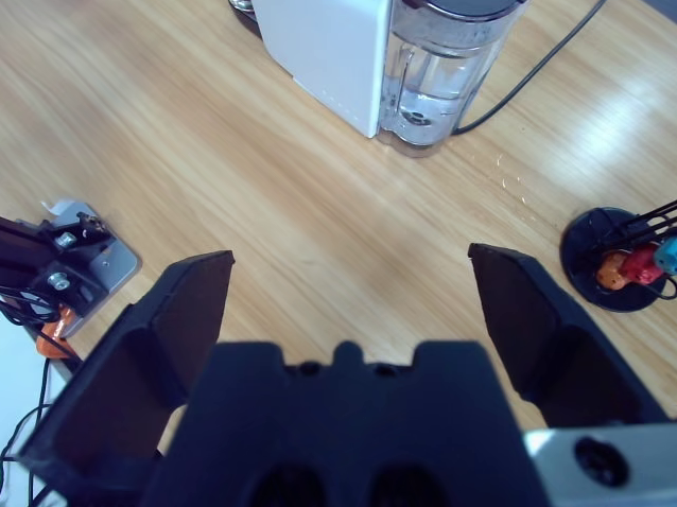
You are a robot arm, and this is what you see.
Operator: Of point column 604, row 404 and point column 383, row 239, which one is farther from the camera?
Robot: point column 383, row 239
Operator: So how far away from us is point column 276, row 27 in this picture?
Robot: 0.338m
Operator: the depth at point column 623, row 156?
Robot: 0.350m
Operator: In this picture, how far from the camera is point column 277, row 140?
Robot: 0.373m
Operator: What's the distance from my viewpoint to point column 135, row 142?
Robot: 0.379m
